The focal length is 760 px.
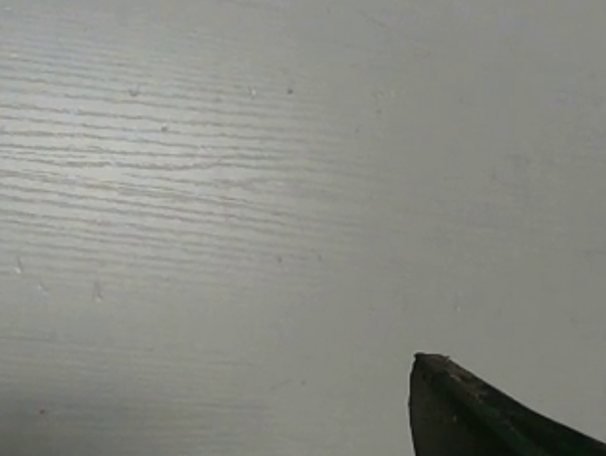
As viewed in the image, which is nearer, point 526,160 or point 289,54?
point 289,54

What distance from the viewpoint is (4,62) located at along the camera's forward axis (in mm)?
288

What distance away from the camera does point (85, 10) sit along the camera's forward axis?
0.301m

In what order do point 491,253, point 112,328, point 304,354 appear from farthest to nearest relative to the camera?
point 491,253, point 304,354, point 112,328

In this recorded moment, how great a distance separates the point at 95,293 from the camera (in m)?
0.296

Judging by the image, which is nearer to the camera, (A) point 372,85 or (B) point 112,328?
(B) point 112,328

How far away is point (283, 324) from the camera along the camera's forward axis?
0.326 metres

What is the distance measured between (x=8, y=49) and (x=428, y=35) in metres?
0.186

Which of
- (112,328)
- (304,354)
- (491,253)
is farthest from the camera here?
(491,253)

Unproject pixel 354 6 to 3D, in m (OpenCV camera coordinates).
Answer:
(0.022, -0.098, 0.347)

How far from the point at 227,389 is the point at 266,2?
16.6 centimetres

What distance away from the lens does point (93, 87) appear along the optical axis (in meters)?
0.301

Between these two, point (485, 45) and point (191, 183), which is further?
point (485, 45)

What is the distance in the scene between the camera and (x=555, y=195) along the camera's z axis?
0.383 m

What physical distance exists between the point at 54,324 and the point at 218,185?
88mm

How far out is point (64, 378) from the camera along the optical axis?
0.289 metres

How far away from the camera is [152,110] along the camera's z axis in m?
0.310

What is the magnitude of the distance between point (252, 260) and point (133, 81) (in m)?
0.089

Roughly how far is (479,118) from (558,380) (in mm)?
133

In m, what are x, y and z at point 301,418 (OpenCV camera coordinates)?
(-0.001, 0.083, 0.326)

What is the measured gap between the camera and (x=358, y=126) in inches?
13.58

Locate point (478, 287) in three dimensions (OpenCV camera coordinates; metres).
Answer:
(0.081, 0.029, 0.364)

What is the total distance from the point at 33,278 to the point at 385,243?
0.507ft
